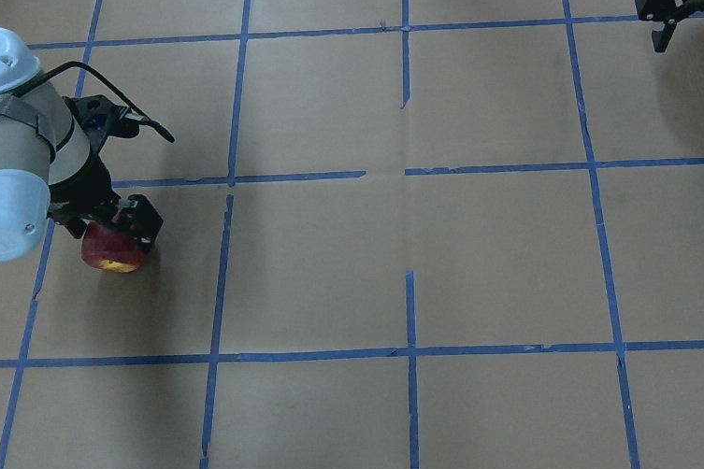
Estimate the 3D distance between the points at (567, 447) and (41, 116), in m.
0.637
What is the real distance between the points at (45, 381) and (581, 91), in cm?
79.2
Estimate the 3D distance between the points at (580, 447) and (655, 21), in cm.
47.6
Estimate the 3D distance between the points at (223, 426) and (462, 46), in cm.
60.3
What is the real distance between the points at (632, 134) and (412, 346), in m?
0.414
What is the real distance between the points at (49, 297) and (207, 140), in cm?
28.5
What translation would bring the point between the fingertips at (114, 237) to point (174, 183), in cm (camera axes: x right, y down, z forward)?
4.6, -6.7, 8.5
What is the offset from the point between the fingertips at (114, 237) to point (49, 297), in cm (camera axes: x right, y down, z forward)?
-9.3, 7.8, 2.1
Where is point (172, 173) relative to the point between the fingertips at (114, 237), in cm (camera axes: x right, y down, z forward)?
4.1, -8.2, 9.1
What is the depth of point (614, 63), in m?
0.940
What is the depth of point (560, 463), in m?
0.725
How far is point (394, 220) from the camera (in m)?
0.856
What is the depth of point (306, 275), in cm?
83.1
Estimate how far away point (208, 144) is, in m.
0.917
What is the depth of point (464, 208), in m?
0.862
